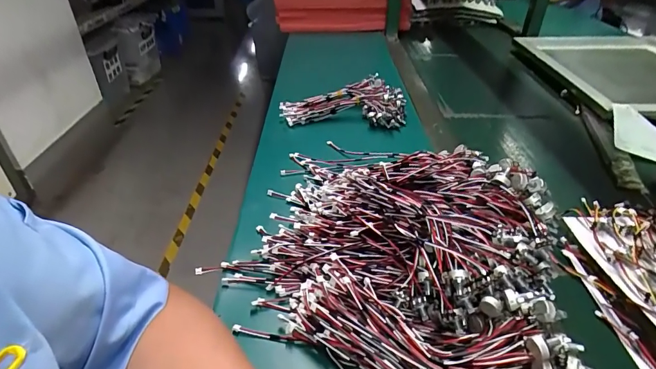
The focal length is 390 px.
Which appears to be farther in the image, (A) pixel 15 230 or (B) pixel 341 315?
(B) pixel 341 315

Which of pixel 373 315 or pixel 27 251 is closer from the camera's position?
pixel 27 251

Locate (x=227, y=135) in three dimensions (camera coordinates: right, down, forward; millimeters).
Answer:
(-510, -249, 1963)

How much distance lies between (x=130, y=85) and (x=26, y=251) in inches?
92.78

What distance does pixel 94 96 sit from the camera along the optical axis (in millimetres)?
1740

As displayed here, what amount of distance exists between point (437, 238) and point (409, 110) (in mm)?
453

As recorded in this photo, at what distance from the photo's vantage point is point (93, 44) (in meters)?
1.783

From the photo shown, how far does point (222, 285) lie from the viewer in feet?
1.374

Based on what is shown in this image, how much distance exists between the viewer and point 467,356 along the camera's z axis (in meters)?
0.301

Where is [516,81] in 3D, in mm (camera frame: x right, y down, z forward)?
(503, -274, 1035)

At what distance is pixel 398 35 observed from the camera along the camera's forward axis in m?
1.107

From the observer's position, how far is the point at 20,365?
0.200 metres

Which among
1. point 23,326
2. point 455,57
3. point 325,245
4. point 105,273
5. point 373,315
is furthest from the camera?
point 455,57

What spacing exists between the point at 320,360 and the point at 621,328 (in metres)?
0.298

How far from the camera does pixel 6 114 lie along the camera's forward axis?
134.3cm

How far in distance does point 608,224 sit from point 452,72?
759 millimetres

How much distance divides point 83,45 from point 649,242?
201.3 cm

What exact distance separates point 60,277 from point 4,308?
0.201ft

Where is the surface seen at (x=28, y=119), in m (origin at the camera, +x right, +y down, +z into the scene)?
(-1.087, -0.235, 1.407)

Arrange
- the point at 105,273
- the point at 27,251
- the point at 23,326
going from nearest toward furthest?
1. the point at 23,326
2. the point at 27,251
3. the point at 105,273

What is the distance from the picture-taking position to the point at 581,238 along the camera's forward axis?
17.72 inches

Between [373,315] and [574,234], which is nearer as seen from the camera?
[373,315]

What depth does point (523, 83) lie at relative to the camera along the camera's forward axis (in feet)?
3.303
